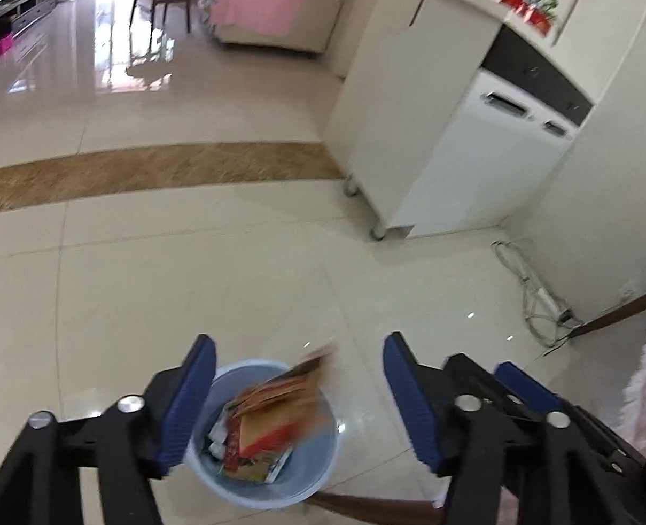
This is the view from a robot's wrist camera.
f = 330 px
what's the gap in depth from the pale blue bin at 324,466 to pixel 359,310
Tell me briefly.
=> Pixel 359,310 sits 50.9 centimetres further back.
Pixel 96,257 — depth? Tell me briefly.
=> Roughly 75.2 centimetres from the viewpoint.
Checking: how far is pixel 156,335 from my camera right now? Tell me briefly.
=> 70.4 centimetres.
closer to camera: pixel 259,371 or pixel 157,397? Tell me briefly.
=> pixel 157,397
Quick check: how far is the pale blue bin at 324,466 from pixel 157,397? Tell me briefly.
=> Somewhere around 47.0 centimetres.
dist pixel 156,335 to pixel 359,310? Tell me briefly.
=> ~56.2 centimetres
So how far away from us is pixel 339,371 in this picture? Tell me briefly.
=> The camera is 81.8 centimetres from pixel 339,371.
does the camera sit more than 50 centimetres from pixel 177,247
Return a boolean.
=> true
